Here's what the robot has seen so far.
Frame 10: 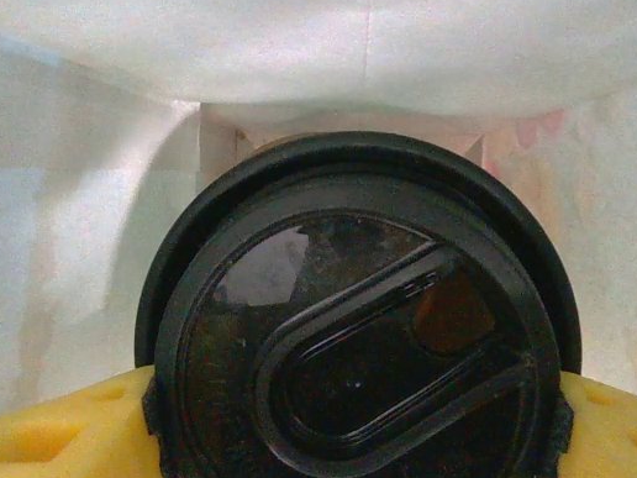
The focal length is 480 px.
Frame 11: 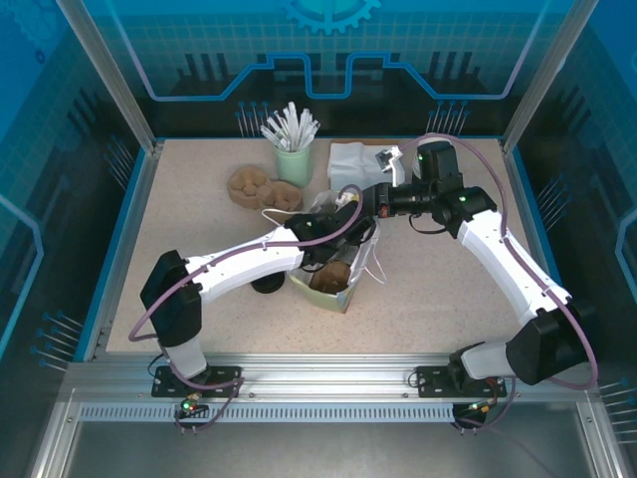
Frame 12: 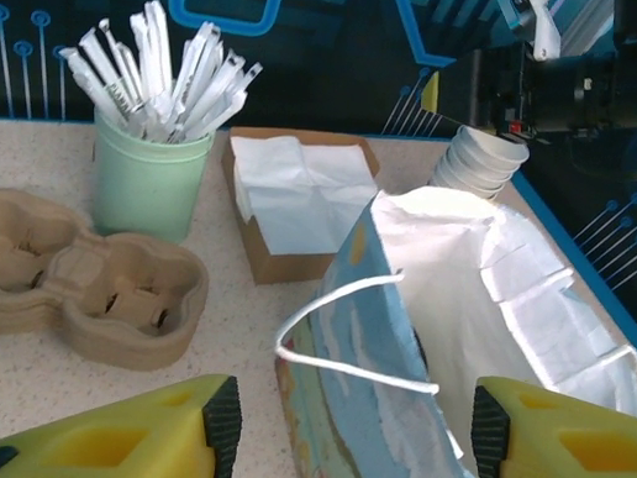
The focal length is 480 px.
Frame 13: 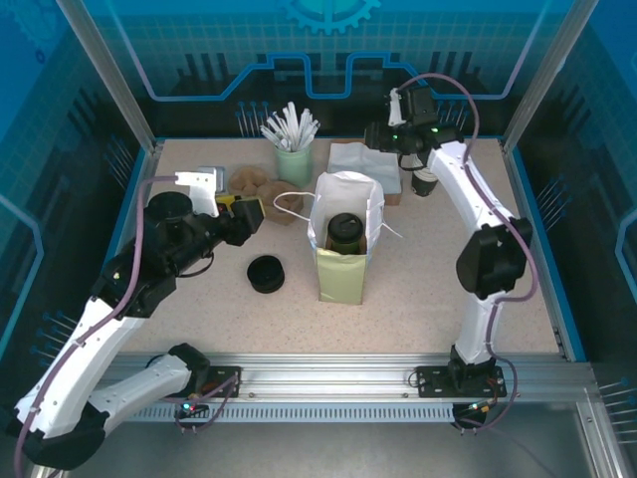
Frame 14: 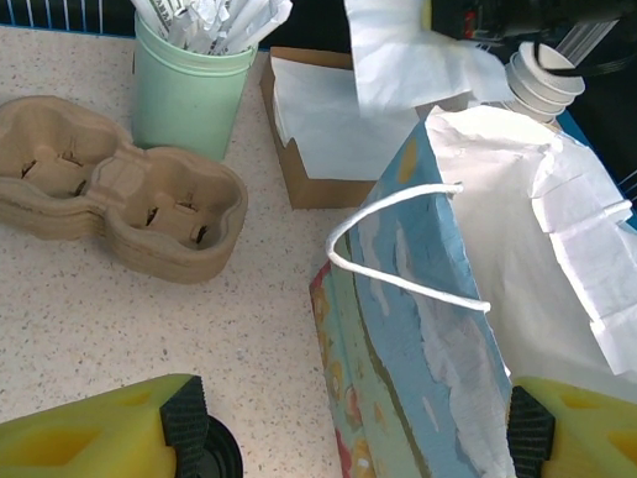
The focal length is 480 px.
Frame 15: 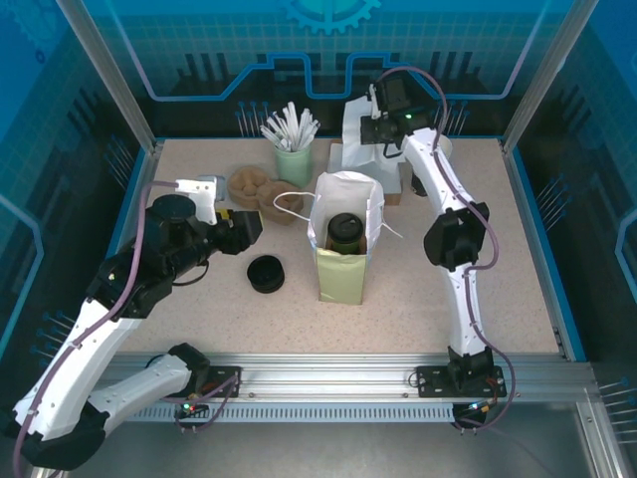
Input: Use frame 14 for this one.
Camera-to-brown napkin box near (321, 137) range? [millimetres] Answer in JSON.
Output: {"result_mm": 554}
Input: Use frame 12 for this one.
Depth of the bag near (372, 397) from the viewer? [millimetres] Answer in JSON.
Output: {"result_mm": 290}
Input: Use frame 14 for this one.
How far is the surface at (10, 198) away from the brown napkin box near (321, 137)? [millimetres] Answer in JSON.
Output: {"result_mm": 311}
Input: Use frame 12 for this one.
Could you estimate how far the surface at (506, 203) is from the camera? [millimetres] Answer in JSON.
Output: {"result_mm": 843}
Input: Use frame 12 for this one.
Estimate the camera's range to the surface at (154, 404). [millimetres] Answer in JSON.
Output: {"result_mm": 78}
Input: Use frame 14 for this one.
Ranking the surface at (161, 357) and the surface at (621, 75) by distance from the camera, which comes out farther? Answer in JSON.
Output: {"result": "surface at (621, 75)"}
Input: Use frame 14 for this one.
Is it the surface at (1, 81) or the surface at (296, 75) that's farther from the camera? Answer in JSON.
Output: {"result": "surface at (296, 75)"}
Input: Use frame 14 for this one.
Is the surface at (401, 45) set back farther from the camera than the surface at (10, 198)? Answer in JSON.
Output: {"result": true}
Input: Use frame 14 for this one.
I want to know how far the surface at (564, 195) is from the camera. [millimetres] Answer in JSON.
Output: {"result_mm": 329}
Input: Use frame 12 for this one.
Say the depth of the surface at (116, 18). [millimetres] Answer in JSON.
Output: {"result_mm": 550}
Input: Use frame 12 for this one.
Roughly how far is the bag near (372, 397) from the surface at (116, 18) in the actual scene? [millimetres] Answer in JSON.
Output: {"result_mm": 507}
